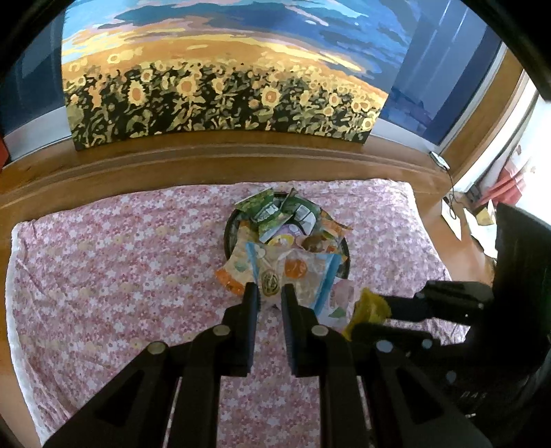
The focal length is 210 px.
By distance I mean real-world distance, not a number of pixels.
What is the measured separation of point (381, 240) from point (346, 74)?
0.943ft

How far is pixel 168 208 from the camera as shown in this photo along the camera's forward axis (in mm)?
254

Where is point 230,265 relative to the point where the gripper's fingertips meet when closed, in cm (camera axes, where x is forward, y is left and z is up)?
(7.5, 3.5, 0.5)

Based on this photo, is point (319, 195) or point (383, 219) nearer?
point (319, 195)

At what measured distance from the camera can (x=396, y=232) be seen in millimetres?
365

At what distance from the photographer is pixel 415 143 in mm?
479

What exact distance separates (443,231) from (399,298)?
1.872 ft

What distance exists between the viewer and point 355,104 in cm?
27.9

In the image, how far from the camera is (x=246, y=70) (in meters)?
0.199

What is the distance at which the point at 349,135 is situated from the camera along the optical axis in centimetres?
33.3

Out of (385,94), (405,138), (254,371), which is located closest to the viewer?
(254,371)

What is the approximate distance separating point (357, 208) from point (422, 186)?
37.3 cm

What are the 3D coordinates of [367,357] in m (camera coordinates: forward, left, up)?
(0.066, -0.040, -0.048)

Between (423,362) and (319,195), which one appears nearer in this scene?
(423,362)

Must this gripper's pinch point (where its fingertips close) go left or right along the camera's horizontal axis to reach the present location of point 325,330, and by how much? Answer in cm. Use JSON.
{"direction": "right", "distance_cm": 2.5}

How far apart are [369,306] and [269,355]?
0.136m

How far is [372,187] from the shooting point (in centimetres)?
38.3

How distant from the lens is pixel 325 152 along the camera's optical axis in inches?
12.03

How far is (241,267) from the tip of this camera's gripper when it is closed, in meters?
0.083

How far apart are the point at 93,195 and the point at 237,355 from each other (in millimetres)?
283

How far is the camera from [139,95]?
0.175 metres

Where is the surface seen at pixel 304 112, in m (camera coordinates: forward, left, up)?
(0.274, -0.057, 0.184)

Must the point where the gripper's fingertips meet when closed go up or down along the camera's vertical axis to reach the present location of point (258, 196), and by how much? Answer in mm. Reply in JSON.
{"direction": "up", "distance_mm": 84}

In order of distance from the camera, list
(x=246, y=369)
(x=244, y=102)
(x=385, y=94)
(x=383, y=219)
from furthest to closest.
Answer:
(x=383, y=219), (x=385, y=94), (x=244, y=102), (x=246, y=369)

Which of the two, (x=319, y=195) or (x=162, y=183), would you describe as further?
(x=319, y=195)

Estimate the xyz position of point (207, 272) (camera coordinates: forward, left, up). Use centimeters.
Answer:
(23.8, 6.9, -4.5)

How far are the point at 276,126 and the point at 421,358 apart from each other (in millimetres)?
316
